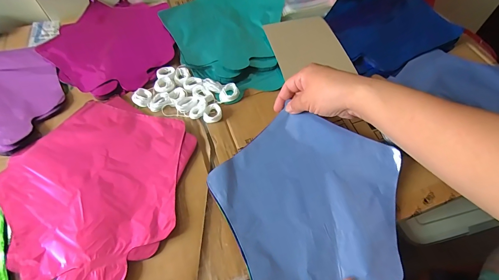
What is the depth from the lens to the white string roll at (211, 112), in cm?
40.3
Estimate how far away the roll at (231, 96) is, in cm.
42.3
